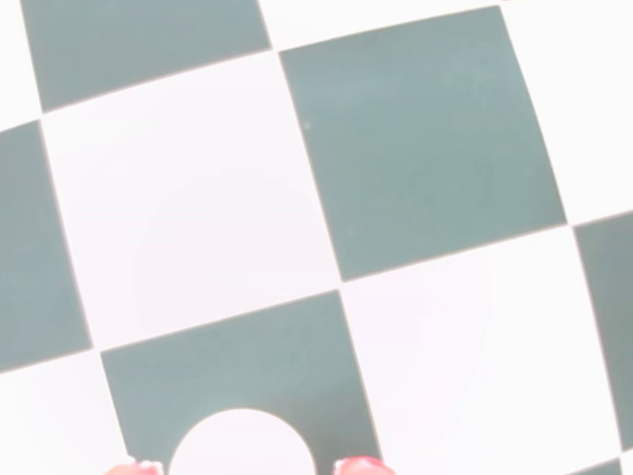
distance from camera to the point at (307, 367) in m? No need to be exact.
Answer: 0.13 m
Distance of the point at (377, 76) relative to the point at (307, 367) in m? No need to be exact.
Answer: 0.05 m
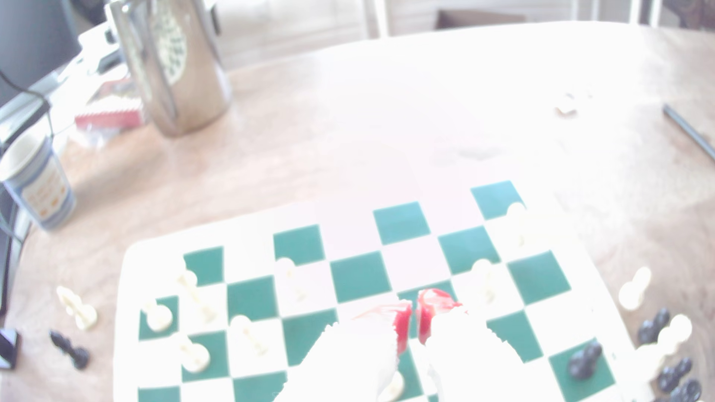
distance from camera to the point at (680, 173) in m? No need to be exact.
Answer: 0.33 m
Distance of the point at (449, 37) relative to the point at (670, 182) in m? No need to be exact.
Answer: 0.33 m
